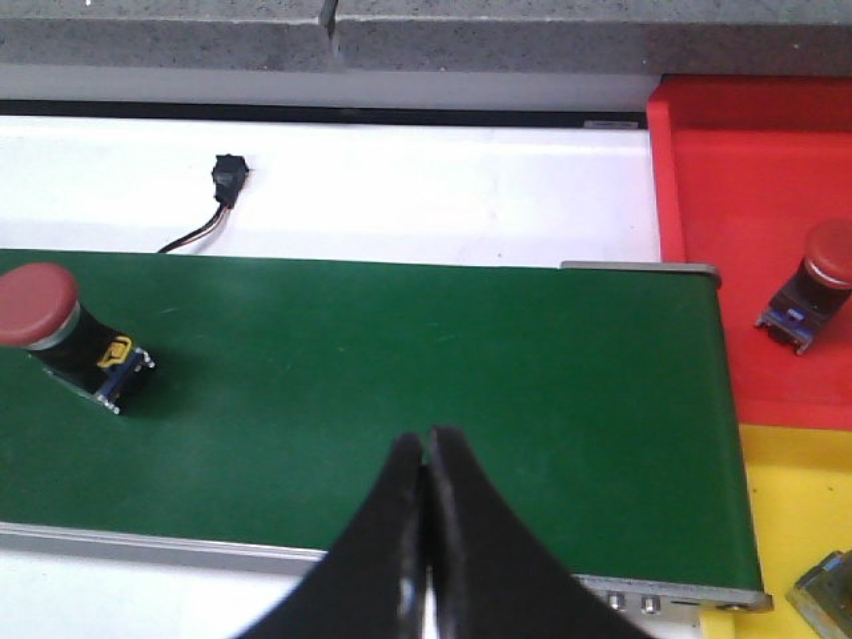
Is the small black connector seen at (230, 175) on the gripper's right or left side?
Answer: left
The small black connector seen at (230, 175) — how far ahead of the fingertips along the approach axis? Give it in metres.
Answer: 0.370
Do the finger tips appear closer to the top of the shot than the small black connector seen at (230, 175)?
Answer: no
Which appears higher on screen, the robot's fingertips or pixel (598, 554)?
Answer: the robot's fingertips
